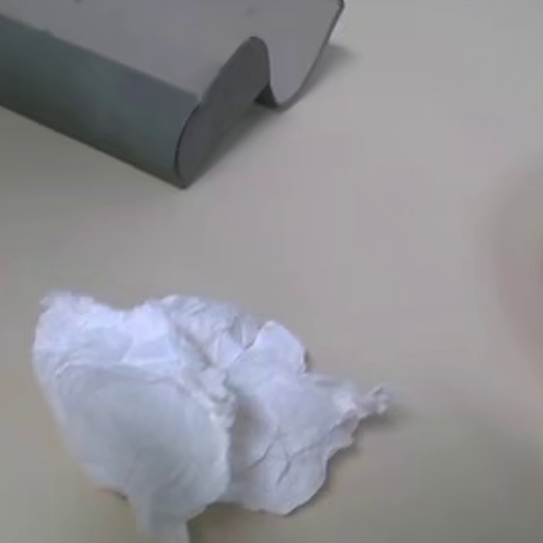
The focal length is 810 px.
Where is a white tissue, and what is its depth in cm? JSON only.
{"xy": [190, 405], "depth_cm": 16.4}
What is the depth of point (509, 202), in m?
0.28
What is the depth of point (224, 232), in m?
0.25
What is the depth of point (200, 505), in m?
0.16
